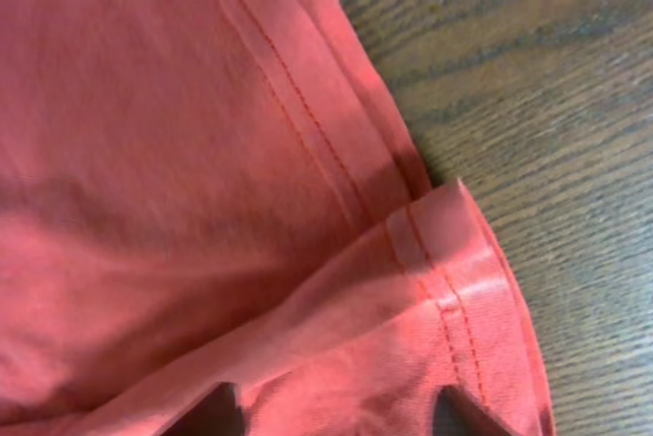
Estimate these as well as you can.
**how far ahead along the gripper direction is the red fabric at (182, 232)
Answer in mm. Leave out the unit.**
62

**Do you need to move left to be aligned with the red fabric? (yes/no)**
yes

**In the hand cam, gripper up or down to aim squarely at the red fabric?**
up

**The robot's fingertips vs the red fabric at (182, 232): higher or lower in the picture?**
lower

